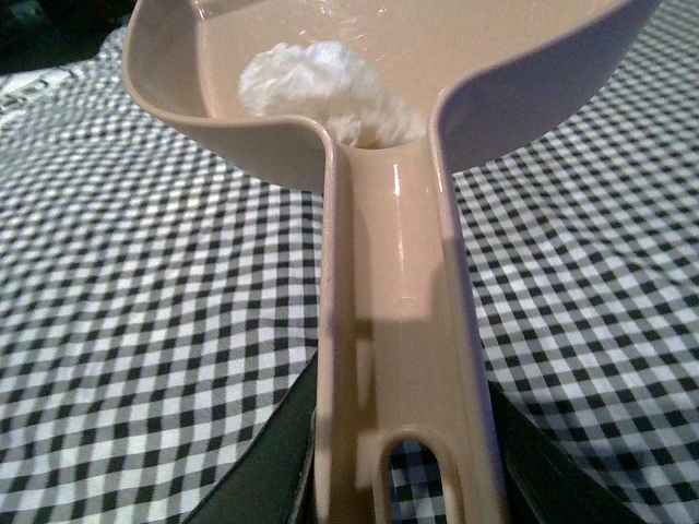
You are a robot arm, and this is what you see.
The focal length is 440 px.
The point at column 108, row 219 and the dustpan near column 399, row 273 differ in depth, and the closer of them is the dustpan near column 399, row 273.
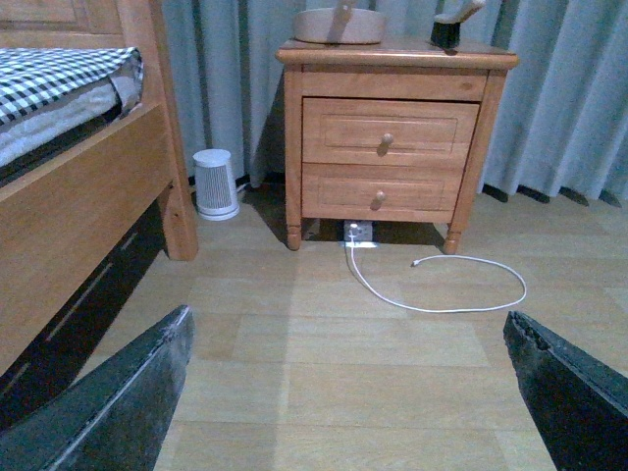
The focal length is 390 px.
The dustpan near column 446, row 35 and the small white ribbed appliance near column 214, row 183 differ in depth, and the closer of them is the dustpan.
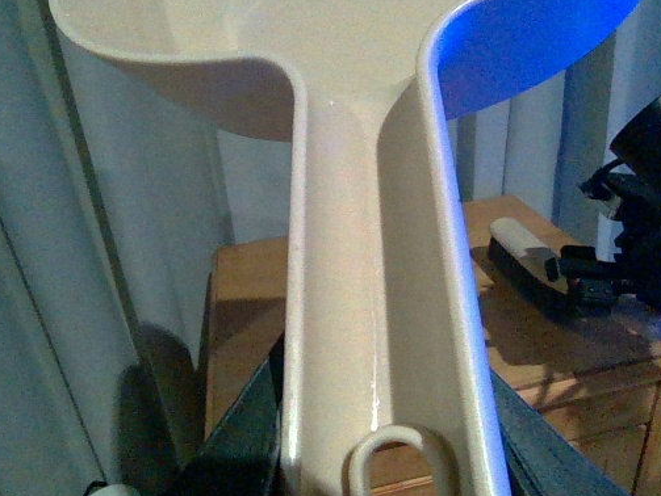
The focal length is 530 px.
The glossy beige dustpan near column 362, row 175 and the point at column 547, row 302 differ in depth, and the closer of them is the glossy beige dustpan near column 362, row 175.
